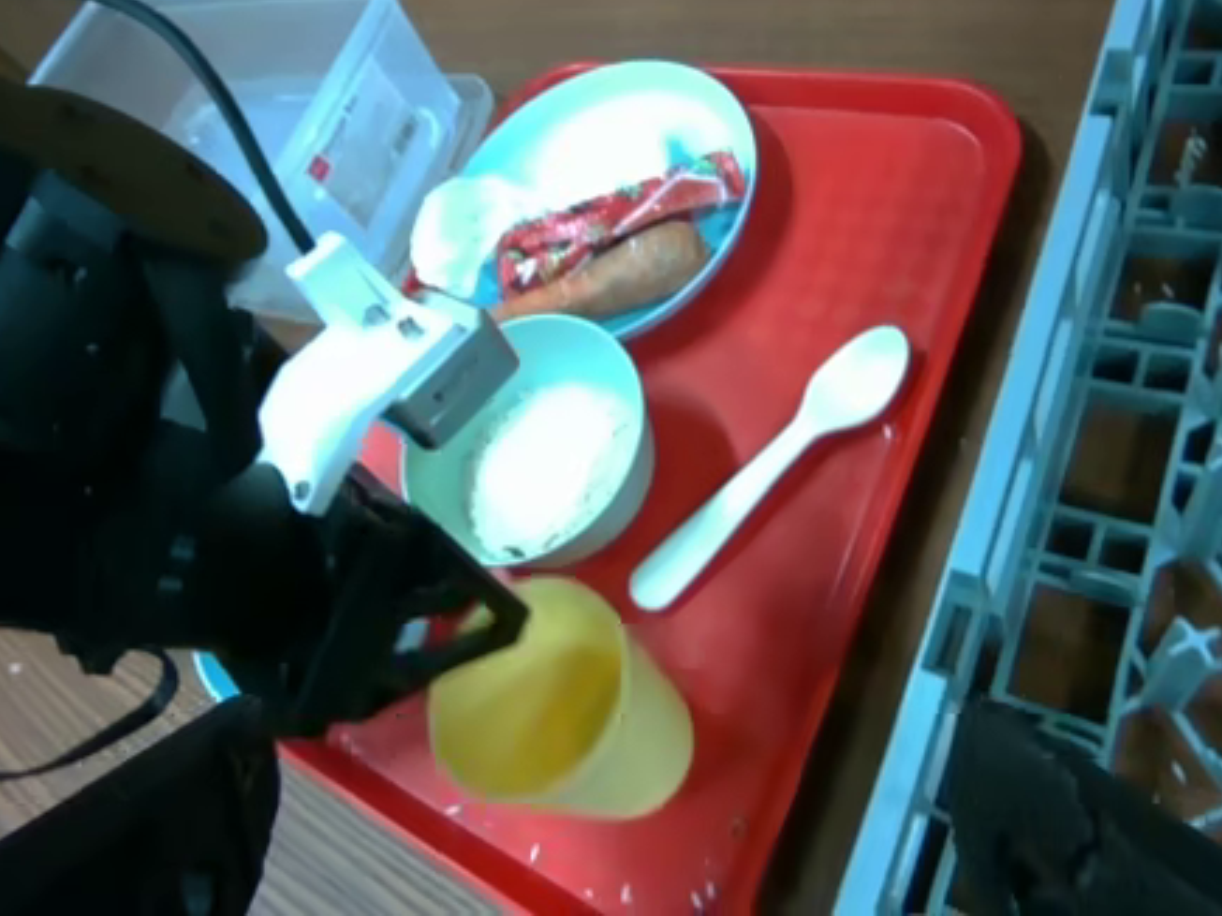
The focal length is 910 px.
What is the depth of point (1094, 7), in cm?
42.8
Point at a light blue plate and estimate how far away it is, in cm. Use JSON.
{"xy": [636, 116], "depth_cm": 50.8}
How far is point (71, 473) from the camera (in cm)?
20.4
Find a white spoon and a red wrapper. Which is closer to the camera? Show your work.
White spoon: at (855, 383), depth ≈ 38.5 cm
Red wrapper: at (549, 243), depth ≈ 46.7 cm
Compare the depths: 38.5 < 46.7
Answer: white spoon
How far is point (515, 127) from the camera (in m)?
0.531
